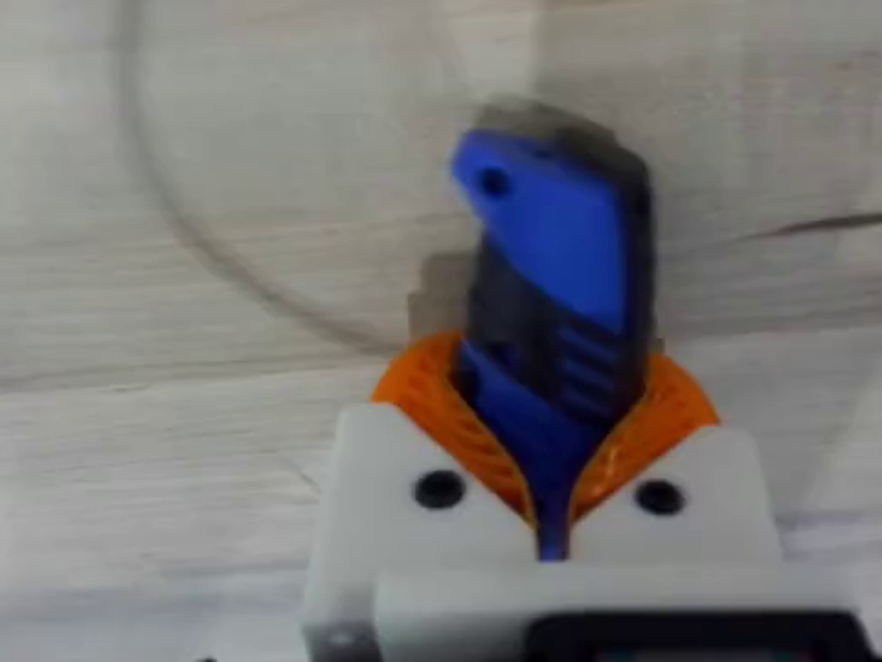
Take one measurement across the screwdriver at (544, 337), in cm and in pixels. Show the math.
Real size ≈ 5.0 cm
Edges: (461, 339), (650, 336)
Size in the image = √((650 − 461)² + (339 − 336)²) = 189 px
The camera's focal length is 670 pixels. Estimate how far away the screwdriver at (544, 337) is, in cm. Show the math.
Distance = focal length × real size / size in the image = 670 × 5.0 / 189 = 17.7 cm
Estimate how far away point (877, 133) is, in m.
0.168
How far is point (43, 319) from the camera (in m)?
0.191
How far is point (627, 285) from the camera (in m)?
0.174
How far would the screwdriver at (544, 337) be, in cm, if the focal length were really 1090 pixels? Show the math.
Distance = focal length × real size / size in the image = 1090 × 5.0 / 189 = 28.8 cm
